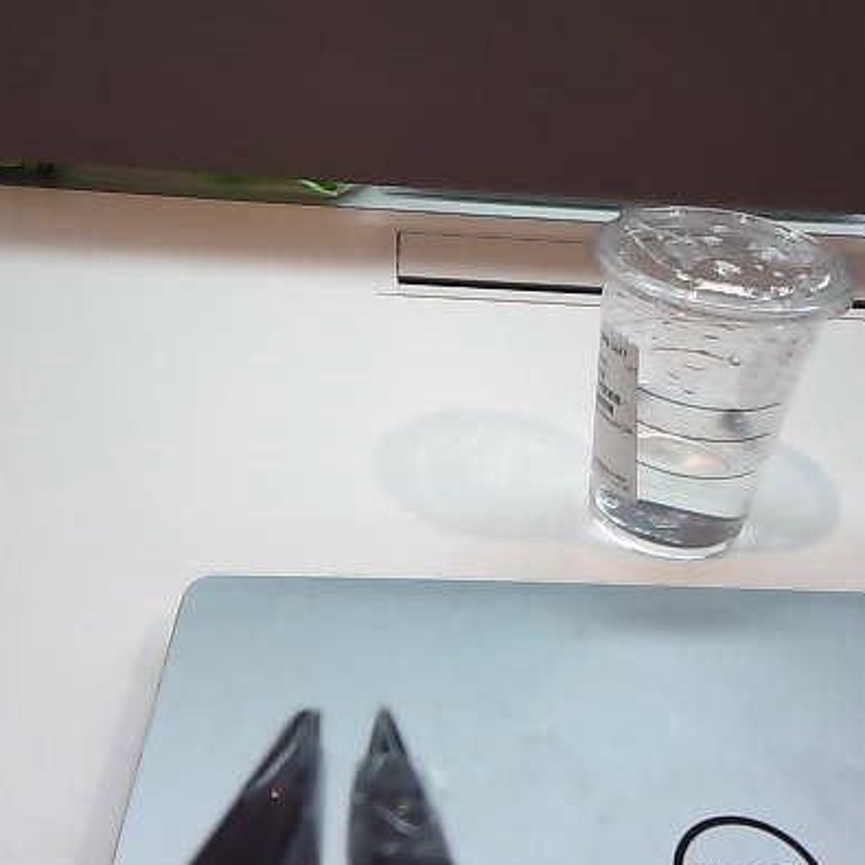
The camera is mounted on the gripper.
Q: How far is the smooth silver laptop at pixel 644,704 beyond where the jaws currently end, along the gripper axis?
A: approximately 14.8 centimeters
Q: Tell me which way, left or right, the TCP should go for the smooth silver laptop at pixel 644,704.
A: right
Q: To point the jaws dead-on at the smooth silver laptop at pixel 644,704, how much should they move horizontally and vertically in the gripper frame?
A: right by 6.8 centimeters, then down by 15.9 centimeters
